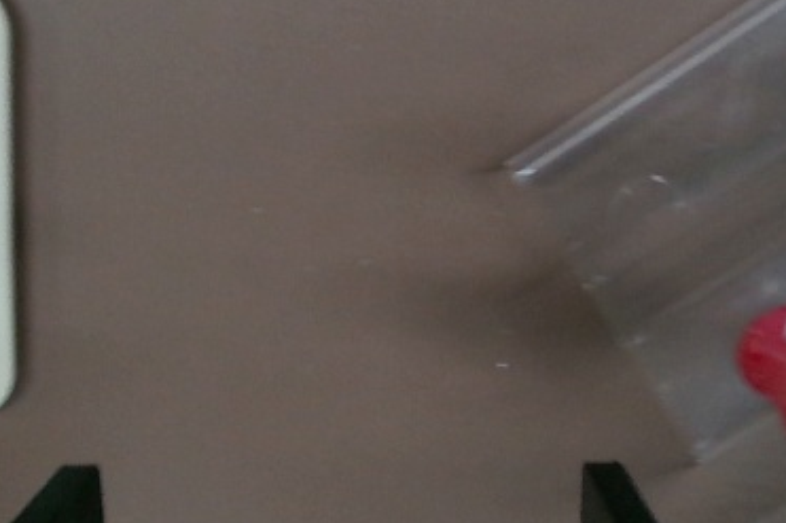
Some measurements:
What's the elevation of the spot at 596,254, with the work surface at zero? 0.000 metres
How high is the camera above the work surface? 0.447 metres
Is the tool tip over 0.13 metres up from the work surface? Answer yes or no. yes
